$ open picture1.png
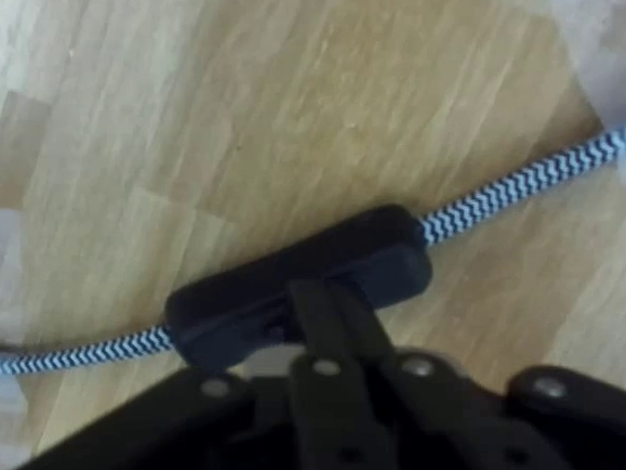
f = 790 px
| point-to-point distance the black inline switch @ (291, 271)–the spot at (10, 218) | 6.5 cm. |
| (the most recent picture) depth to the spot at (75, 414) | 19.0 cm. |
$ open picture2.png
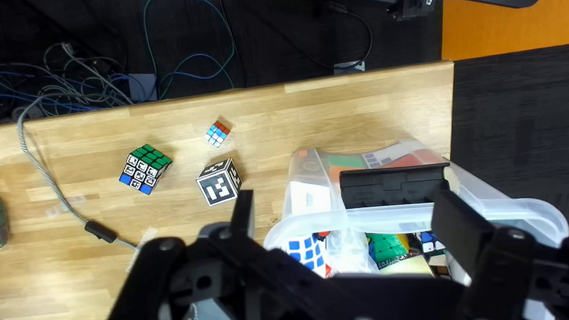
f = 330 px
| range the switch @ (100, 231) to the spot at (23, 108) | 103.3 cm. |
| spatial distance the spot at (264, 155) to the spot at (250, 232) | 45.8 cm. |
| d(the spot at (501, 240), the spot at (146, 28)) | 138.4 cm. |
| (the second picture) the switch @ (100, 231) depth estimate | 62.9 cm. |
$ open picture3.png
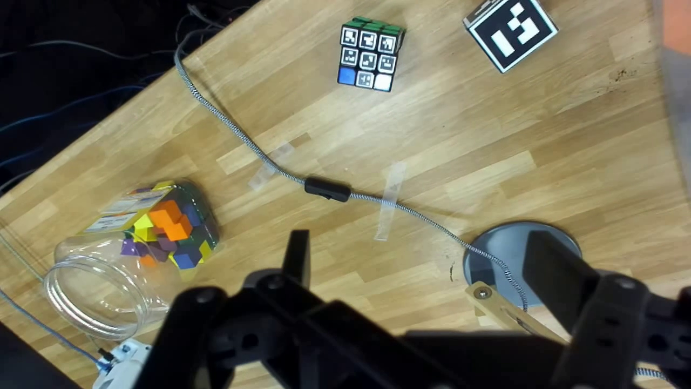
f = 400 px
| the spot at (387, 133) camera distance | 47.2 cm. |
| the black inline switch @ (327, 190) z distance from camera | 50.5 cm. |
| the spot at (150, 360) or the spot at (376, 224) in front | The spot at (150, 360). |
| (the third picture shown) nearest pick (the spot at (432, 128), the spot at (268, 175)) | The spot at (432, 128). |
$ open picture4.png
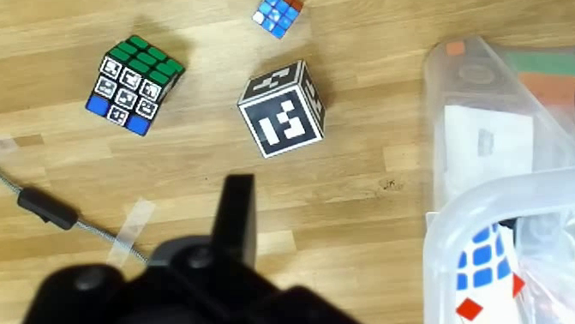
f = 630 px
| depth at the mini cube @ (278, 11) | 51.0 cm. |
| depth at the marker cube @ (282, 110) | 51.5 cm. |
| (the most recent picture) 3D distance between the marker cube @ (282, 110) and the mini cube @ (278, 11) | 8.1 cm. |
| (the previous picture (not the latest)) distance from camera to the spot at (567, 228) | 49.4 cm. |
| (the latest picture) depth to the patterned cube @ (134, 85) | 51.6 cm. |
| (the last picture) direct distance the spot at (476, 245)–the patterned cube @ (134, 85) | 29.3 cm. |
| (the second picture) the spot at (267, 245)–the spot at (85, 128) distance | 43.0 cm. |
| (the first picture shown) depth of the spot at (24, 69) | 16.3 cm. |
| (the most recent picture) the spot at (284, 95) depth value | 50.9 cm. |
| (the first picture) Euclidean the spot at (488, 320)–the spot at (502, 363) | 1.2 cm. |
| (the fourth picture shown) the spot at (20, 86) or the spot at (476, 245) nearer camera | The spot at (476, 245). |
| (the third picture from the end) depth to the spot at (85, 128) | 57.6 cm. |
